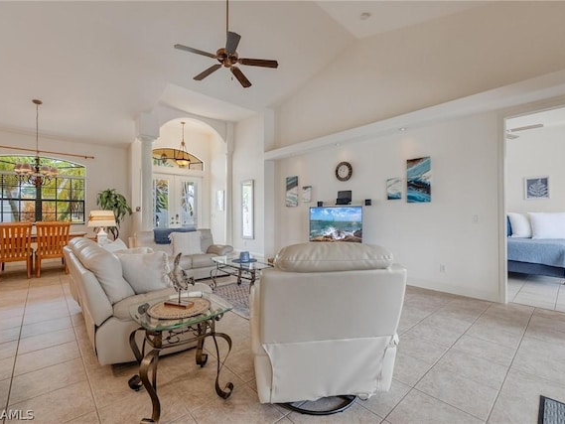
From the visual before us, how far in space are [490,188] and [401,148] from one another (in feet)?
4.64

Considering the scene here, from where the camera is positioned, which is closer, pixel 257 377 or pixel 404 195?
pixel 257 377

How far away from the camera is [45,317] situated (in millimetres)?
3057

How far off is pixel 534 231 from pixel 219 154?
7.82m

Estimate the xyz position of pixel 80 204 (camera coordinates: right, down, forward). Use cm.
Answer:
(-544, -21, 710)

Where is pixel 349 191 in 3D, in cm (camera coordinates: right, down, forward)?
(131, -41, 519)

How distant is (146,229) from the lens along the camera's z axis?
5750 mm

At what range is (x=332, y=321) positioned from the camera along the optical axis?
1.46 m

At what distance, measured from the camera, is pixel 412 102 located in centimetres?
435

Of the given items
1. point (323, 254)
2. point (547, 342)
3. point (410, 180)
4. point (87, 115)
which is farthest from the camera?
point (87, 115)

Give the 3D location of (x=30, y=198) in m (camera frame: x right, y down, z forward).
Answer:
(-6.18, -0.34, 6.43)

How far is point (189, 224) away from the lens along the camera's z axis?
27.5 ft

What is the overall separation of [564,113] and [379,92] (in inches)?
123

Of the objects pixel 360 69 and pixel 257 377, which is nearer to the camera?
pixel 257 377

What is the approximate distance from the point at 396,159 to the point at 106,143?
7426mm

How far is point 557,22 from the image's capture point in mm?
3133

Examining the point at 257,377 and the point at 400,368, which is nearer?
the point at 257,377

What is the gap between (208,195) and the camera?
28.5ft

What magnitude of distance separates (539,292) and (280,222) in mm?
4829

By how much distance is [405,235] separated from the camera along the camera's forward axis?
4484mm

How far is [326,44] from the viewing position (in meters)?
5.07

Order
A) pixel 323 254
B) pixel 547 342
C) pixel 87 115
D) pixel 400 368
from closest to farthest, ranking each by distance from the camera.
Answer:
pixel 323 254
pixel 400 368
pixel 547 342
pixel 87 115

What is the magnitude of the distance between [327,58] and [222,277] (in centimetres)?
486
